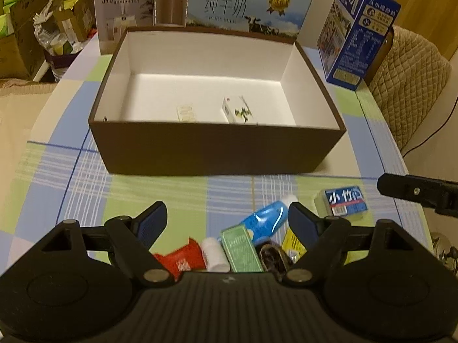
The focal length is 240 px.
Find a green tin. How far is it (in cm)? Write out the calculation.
Pixel: (240, 248)
Endpoints: (226, 257), (254, 246)
Span in the image = sqrt((254 - 226)**2 + (257 - 246)**2) = 30 px
Real span ~ 3.2 cm
Depth = focal length * real span / span in the image = 240 * 3.2 / 30 = 25.6 cm
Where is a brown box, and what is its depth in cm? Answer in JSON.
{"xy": [215, 149], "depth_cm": 31.4}
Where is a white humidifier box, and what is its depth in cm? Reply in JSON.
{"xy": [124, 8], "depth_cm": 42.3}
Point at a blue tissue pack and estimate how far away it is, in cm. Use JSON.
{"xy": [344, 203], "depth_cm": 34.2}
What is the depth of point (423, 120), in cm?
80.4
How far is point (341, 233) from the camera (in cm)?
8.2
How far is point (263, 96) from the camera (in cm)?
50.0
